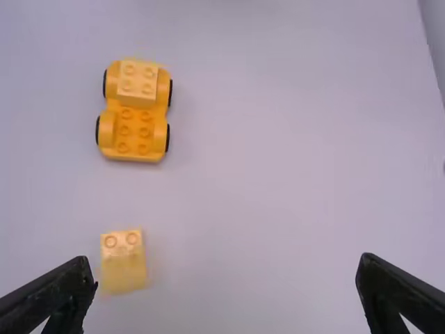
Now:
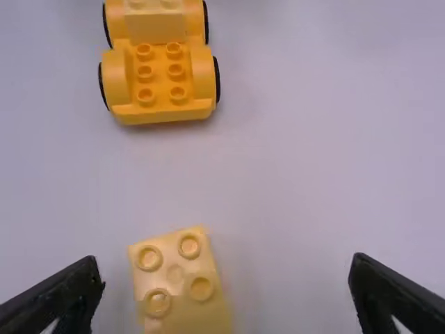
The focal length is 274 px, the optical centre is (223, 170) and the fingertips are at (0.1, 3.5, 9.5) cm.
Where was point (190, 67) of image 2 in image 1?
[153, 132]
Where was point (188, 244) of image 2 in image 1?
[131, 237]
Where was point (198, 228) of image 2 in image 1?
[139, 230]
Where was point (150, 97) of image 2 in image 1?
[125, 148]
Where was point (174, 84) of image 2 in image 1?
[141, 141]
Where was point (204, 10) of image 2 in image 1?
[169, 88]
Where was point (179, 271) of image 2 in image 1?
[124, 249]
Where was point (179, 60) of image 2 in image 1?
[147, 123]
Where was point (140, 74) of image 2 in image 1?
[121, 131]
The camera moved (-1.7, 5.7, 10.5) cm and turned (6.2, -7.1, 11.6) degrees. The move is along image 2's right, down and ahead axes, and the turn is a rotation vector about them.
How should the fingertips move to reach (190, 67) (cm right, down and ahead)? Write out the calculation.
Same point in image 1: (153, 132)
Lens distortion: small
Without the rotation = (153, 132) rotated by (-6.2, 7.1, -11.6) degrees = (185, 173)
Disparity in y = 173 - 67 = 106 px
Pixels from centre = 173 - 170 = 3 px
Depth = (focal length · move down - pixels from centre · move ahead) / disparity = (274 · 5.7 - 3 · 10.5) / 106 = (1561.8 - 31.5) / 106 = 1530.3 / 106 = 14.4 cm
Right of the camera = (x - centre x) · depth / focal length = (190 - 223) · 14.4 / 274 = -1.7 cm
Down from the camera = (y - centre y) · depth / focal length = (67 - 170) · 14.4 / 274 = -5.4 cm
From the fingertips = (right, down, depth) - fingertips = (-1.7, -5.4, 14.4) - (0.1, 3.5, 9.5) = (-1.8, -8.9, 4.9) cm
Is that point where the fingertips would close? no
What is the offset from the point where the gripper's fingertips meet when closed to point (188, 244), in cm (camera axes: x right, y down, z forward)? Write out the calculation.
Same point in image 1: (131, 237)
Lens distortion: small
Without the rotation = (131, 237) rotated by (-6.2, 7.1, -11.6) degrees = (183, 281)
Disparity in y = 281 - 244 = 37 px
Pixels from centre = 281 - 170 = 111 px
Depth = (focal length · move down - pixels from centre · move ahead) / disparity = (274 · 5.7 - 111 · 10.5) / 37 = (1561.8 - 1165.5) / 37 = 396.3 / 37 = 10.7 cm
Right of the camera = (x - centre x) · depth / focal length = (188 - 223) · 10.7 / 274 = -1.4 cm
Down from the camera = (y - centre y) · depth / focal length = (244 - 170) · 10.7 / 274 = 2.9 cm
From the fingertips = (right, down, depth) - fingertips = (-1.4, 2.9, 10.7) - (0.1, 3.5, 9.5) = (-1.5, -0.6, 1.2) cm
Is that point where the fingertips would close? maybe
